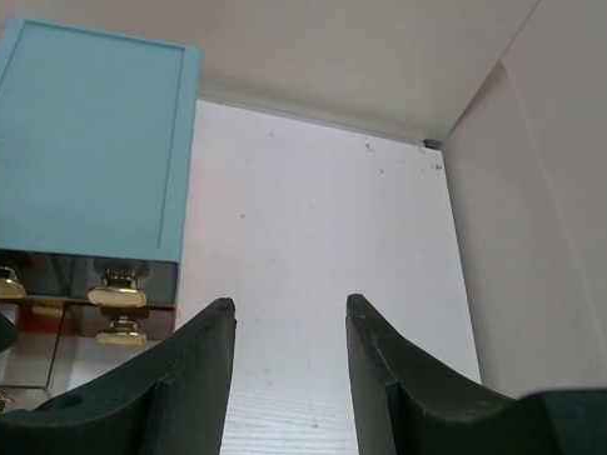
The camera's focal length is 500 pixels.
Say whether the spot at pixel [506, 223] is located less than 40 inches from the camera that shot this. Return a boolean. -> true
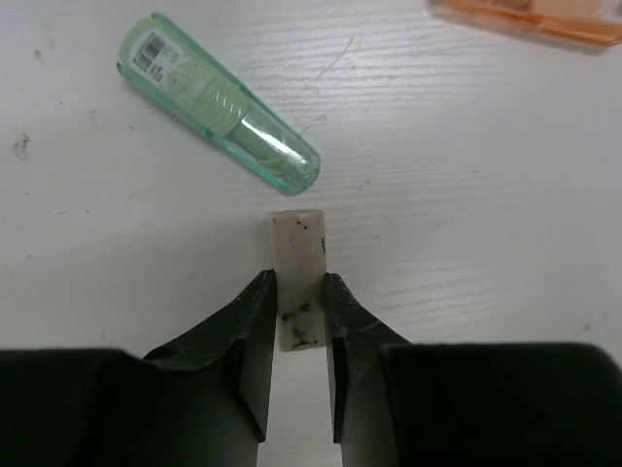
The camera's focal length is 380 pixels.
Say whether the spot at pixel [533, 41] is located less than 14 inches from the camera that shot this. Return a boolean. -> true
